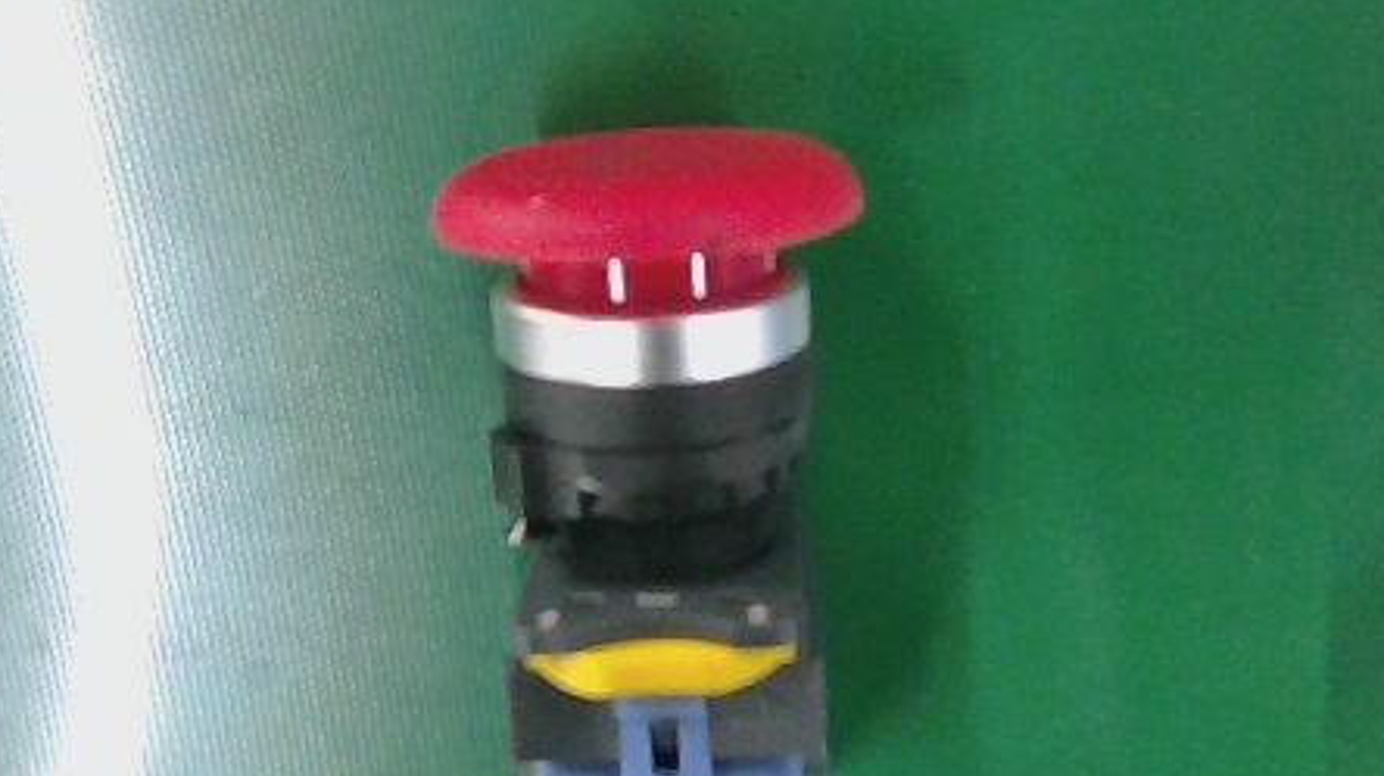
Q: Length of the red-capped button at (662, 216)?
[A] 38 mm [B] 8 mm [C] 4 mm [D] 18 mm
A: A
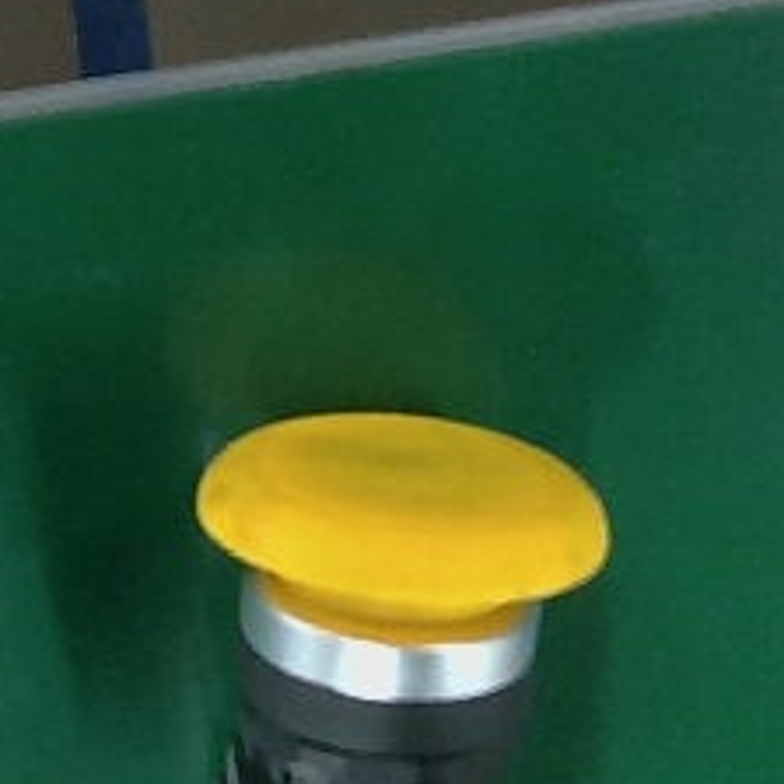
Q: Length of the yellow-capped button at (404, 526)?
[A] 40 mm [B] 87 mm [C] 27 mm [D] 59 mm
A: A
